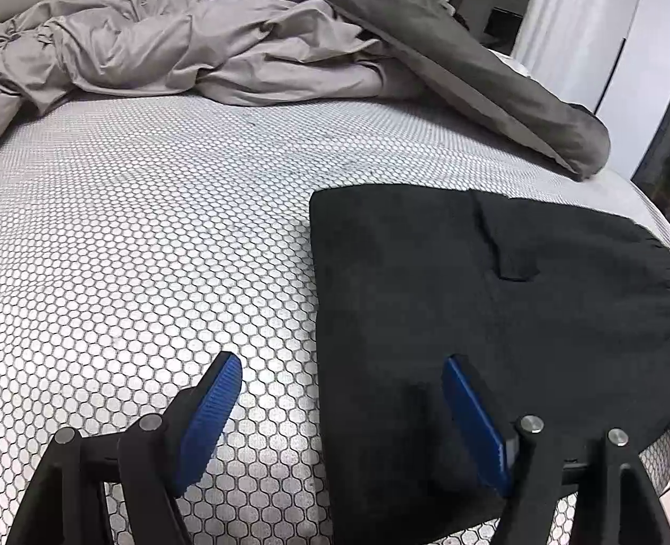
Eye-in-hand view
Question: Say the depth of the dark grey cover seen at [456, 59].
Answer: Estimated at 505 millimetres.

Question: how far away is the surface at [387, 42] from the camera in this shot
Answer: Maybe 543 millimetres.

Question: How far back from the lens is the surface at [544, 133]?
Answer: Around 532 millimetres.

Question: Report the point-to-point distance between the dark grey cover seen at [456, 59] and the crumpled grey-beige duvet seen at [165, 49].
Answer: That's roughly 548 millimetres.

Question: For this image, determine the depth of the crumpled grey-beige duvet seen at [165, 49].
Answer: 440 millimetres from the camera.

Question: Guess how far the surface at [312, 21] is from the lens.
Answer: I'd say 494 millimetres.

